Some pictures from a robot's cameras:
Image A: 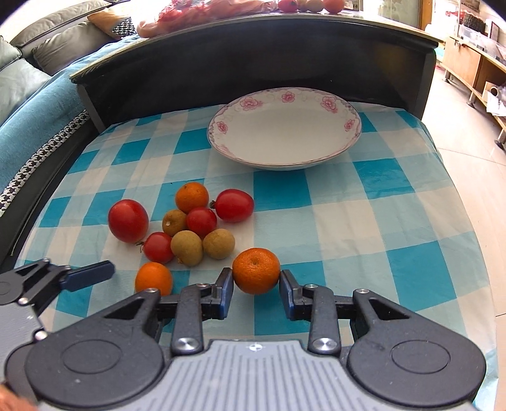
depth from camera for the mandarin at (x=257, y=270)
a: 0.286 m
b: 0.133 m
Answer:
b
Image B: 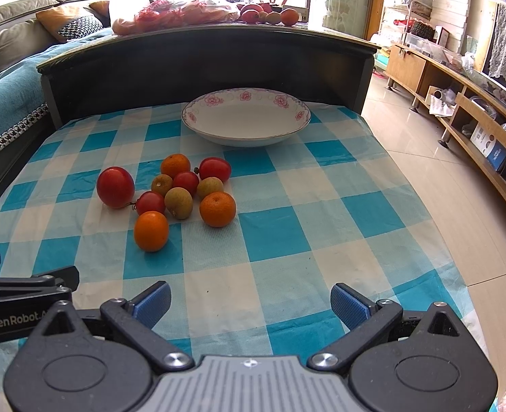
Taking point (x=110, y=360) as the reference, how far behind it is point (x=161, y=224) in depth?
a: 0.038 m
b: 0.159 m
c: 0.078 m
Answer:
b
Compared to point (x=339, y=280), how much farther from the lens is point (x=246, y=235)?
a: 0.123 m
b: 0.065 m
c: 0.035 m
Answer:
c
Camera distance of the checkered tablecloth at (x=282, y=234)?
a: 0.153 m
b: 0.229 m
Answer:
b
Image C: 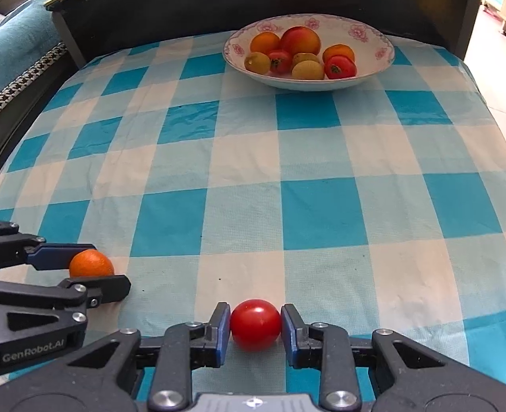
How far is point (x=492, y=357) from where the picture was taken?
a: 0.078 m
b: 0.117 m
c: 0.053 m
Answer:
b
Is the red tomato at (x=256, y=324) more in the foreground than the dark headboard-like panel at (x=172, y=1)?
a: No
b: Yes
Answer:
b
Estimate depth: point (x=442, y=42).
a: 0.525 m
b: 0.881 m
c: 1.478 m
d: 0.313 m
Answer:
d
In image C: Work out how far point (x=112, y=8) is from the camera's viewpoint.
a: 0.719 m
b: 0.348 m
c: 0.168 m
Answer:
b
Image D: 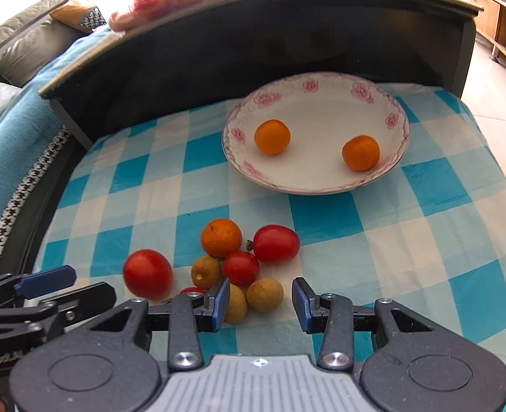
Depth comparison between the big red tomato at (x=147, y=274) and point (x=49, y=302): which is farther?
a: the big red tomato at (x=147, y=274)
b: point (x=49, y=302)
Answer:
a
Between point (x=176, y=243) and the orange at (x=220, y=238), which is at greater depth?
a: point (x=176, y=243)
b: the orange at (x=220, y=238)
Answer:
a
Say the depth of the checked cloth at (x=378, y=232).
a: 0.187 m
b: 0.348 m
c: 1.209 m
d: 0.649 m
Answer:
a
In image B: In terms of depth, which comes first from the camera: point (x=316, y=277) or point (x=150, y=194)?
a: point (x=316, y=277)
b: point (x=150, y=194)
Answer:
a
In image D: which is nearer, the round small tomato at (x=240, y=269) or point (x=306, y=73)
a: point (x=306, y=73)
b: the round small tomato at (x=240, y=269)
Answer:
b
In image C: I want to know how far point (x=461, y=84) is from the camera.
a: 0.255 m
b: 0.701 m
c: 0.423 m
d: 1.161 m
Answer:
a
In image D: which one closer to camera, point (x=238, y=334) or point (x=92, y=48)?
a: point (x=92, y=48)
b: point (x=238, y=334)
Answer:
b
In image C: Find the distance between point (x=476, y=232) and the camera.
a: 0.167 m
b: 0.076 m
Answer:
a
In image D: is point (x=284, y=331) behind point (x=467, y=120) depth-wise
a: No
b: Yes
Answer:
a
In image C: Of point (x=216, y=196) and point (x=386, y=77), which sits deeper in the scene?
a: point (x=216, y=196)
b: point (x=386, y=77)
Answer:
b
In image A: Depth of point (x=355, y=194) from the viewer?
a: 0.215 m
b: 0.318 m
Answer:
a
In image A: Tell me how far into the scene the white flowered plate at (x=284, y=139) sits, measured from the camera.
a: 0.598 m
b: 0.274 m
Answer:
b
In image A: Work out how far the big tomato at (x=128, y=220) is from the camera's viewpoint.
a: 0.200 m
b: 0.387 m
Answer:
a
